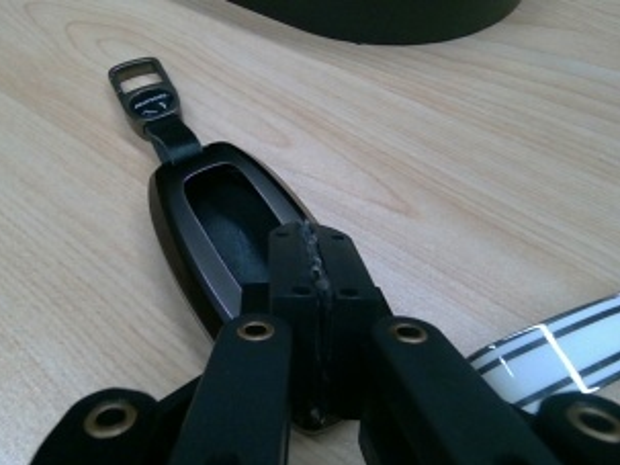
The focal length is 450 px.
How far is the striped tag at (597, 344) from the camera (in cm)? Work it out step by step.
True size ~ 1.7 cm
Opposite edges: (583, 305), (611, 380)
Apparent size = sqrt((611 - 583)**2 + (380 - 305)**2) = 80 px
Distance = focal length * true size / apparent size = 450 * 1.7 / 80 = 9.6 cm
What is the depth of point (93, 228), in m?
0.139
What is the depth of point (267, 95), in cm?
17.2
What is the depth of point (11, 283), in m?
0.129
